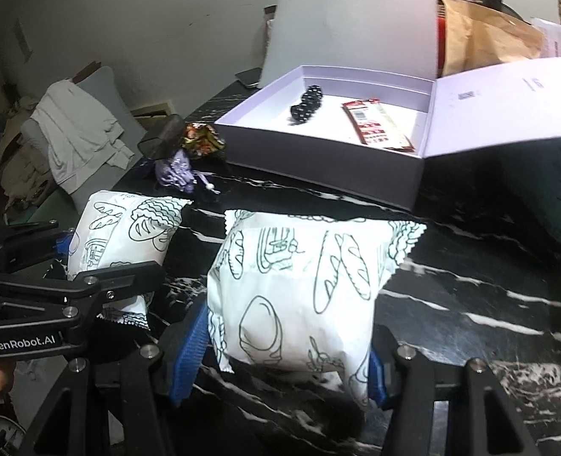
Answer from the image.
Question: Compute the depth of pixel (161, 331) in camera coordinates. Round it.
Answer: The camera is 19 centimetres from pixel (161, 331).

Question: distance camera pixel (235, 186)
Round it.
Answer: 29 centimetres, roughly.

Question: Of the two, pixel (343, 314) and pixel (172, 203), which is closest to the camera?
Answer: Pixel (343, 314) is in front.

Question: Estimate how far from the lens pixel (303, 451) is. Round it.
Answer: About 12 centimetres from the camera.

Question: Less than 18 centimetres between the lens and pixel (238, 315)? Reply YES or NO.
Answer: YES

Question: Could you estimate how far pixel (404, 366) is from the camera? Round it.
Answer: 7 centimetres, roughly.

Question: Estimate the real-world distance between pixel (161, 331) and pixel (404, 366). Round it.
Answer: approx 19 centimetres

